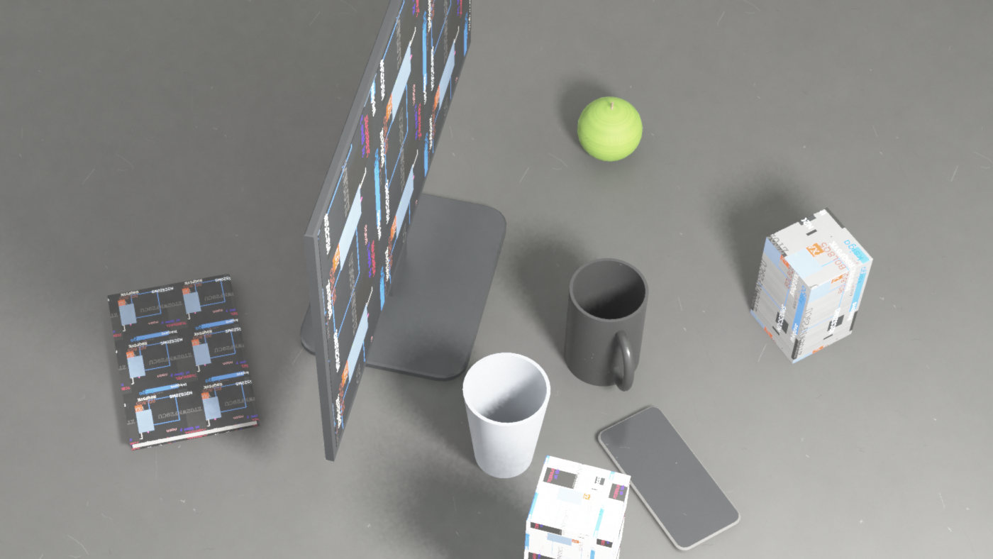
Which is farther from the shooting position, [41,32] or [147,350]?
[41,32]

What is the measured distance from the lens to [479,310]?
1923 millimetres

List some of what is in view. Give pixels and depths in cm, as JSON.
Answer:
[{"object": "box", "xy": [810, 284], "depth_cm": 180.7}, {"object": "monitor", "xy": [379, 217], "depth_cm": 172.1}]

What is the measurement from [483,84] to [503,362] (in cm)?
44.8

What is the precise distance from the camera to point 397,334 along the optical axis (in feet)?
6.247

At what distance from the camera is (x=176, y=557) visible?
5.785 ft

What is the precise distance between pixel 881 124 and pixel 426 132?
53.2 cm

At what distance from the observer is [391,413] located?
73.27 inches

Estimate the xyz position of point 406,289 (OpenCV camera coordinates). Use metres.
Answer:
(-0.091, 0.010, 1.937)

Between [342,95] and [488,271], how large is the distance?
0.292 metres

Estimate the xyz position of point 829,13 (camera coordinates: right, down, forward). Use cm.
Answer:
(37.8, -30.2, 219.3)

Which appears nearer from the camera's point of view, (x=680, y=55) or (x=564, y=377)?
(x=564, y=377)

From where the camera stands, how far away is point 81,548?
176.7 centimetres

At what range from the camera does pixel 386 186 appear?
172.3cm

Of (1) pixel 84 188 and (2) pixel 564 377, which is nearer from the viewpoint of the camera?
(2) pixel 564 377

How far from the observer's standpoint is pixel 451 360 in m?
1.887

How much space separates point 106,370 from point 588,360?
1.540 feet

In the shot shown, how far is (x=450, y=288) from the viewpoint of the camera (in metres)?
1.939
